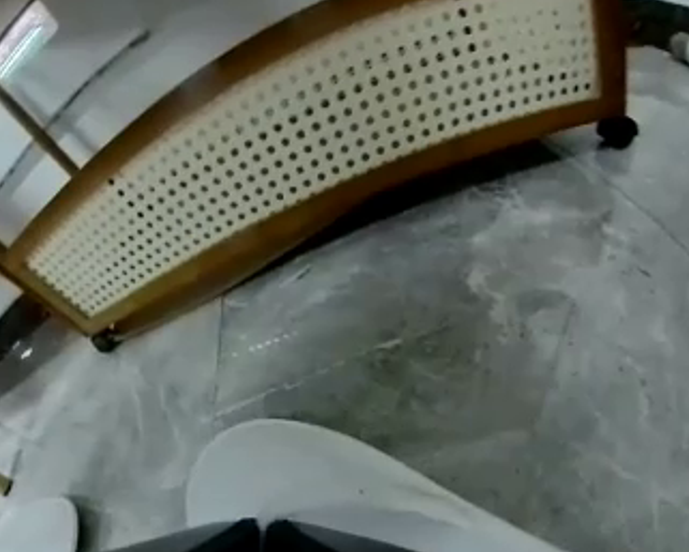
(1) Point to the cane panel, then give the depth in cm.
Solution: column 331, row 125, 26 centimeters
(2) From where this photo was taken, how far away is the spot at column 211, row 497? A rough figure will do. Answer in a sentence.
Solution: It's about 17 centimeters away.
